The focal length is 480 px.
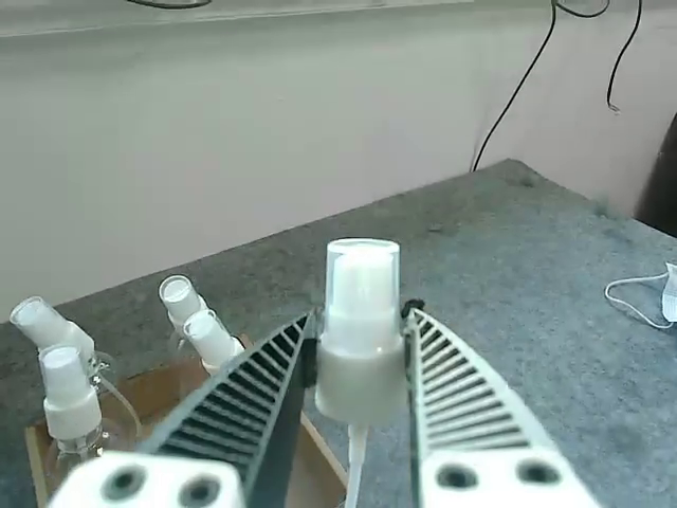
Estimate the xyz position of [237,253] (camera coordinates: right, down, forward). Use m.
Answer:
(-0.113, 0.000, 0.534)

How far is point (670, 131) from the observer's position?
1.010 meters

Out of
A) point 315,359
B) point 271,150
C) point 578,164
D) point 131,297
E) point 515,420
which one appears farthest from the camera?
point 578,164

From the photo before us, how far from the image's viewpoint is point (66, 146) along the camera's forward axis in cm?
39.7

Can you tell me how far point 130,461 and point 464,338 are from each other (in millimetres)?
392

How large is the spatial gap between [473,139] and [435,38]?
0.178m

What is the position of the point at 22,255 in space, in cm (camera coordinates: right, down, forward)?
(-27.7, 0.2, 42.0)

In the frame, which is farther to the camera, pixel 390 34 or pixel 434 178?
pixel 434 178

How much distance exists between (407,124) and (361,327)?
52.9cm

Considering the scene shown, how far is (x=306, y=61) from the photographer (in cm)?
48.0

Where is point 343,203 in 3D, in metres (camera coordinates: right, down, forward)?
(0.006, -0.063, 0.610)

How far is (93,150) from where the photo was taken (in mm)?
410

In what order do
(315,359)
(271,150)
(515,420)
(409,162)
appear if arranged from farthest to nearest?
(409,162)
(271,150)
(315,359)
(515,420)

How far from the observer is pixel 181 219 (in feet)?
1.609

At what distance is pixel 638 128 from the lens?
3.124 feet

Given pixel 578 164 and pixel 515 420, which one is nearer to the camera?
pixel 515 420

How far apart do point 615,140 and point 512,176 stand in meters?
0.351

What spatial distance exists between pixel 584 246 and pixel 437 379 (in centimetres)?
54.6

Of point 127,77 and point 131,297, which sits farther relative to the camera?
point 131,297

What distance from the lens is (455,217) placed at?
24.25 inches

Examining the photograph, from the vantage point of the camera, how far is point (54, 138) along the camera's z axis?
1.276ft

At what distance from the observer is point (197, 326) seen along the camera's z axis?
0.783 feet

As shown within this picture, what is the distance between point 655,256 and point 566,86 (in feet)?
1.080
